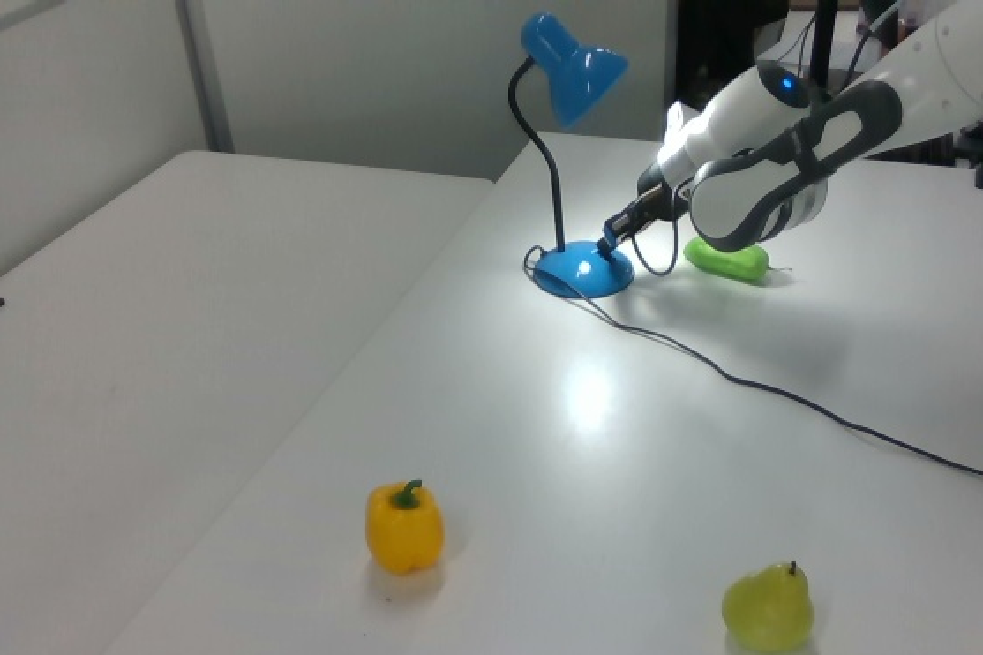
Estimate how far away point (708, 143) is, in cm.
125.0
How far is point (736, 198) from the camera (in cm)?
114.9
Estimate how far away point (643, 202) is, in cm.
135.2
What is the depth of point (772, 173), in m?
1.122
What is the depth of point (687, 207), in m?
1.343
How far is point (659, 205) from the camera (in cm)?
134.2
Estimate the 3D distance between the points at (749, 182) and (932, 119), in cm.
18.9
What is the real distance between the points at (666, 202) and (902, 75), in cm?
35.8
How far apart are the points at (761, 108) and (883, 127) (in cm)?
17.6
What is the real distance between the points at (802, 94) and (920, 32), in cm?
18.1
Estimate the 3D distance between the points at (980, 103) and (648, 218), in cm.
45.7
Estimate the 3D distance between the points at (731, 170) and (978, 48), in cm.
26.6
